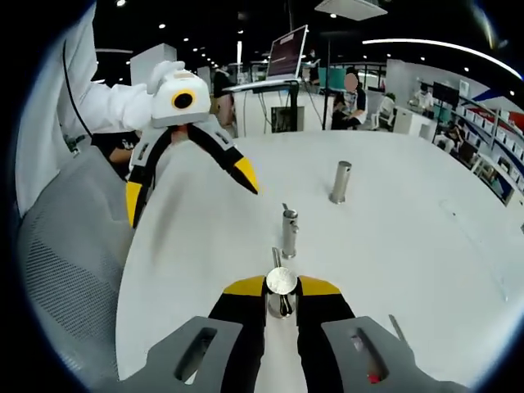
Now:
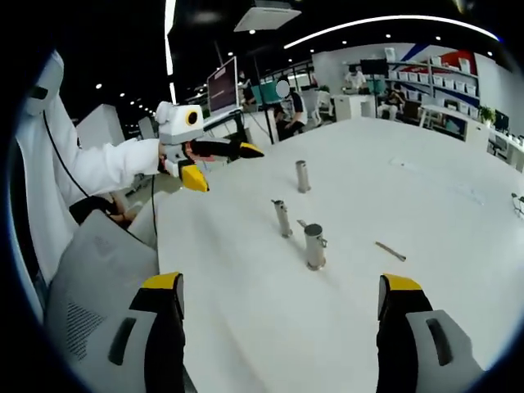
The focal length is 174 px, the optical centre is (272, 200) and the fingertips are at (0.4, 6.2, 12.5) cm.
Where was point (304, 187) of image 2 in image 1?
[337, 197]
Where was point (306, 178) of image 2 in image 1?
[344, 187]
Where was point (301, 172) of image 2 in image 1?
[342, 176]
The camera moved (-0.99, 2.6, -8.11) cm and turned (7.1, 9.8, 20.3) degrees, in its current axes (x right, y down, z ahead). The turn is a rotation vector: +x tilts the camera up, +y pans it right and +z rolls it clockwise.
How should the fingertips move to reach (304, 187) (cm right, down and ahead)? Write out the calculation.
In image 1: (337, 197)
Lens distortion: too large to triangulate
Depth by eye ≈ 34.8 cm
Right of the camera = (x - centre x) * depth / focal length = (304 - 272) * 34.8 / 174 = 6.4 cm
Down from the camera = (y - centre y) * depth / focal length = (187 - 200) * 34.8 / 174 = -2.6 cm
From the fingertips = (right, down, depth) - fingertips = (6.4, -2.6, 34.8) - (0.4, 6.2, 12.5) = (6.0, -8.8, 22.3) cm
If I closed now, would that point be between the fingertips? no
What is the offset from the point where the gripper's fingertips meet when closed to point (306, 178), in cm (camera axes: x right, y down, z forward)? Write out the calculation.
In image 1: (344, 187)
Lens distortion: too large to triangulate
Depth by eye ≈ 34.1 cm
Right of the camera = (x - centre x) * depth / focal length = (306 - 272) * 34.1 / 174 = 6.7 cm
Down from the camera = (y - centre y) * depth / focal length = (178 - 200) * 34.1 / 174 = -4.3 cm
From the fingertips = (right, down, depth) - fingertips = (6.7, -4.3, 34.1) - (0.4, 6.2, 12.5) = (6.3, -10.5, 21.6) cm
If I closed now, would that point be between the fingertips? no
